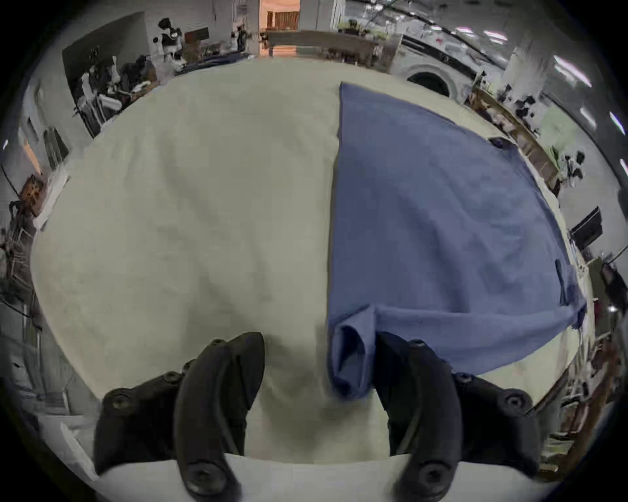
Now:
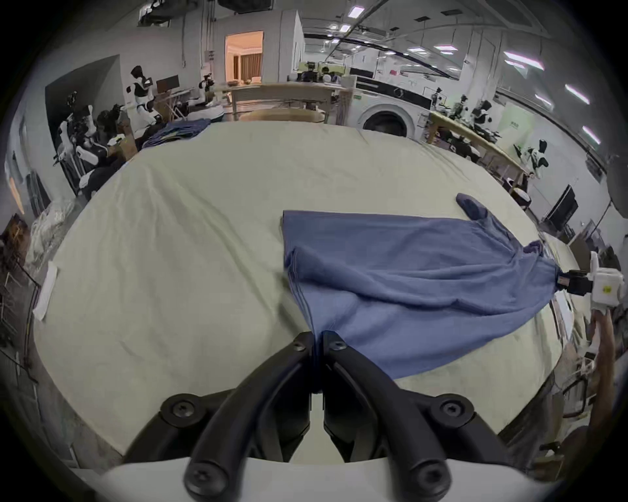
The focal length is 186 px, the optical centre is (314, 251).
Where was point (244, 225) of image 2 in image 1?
[289, 100]
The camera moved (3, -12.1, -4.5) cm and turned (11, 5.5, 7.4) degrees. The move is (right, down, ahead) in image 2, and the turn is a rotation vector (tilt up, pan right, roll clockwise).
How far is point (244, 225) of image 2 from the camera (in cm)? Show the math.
In image 1: (289, 100)
Lens distortion: too large to triangulate
Depth by eye: about 28.0 cm
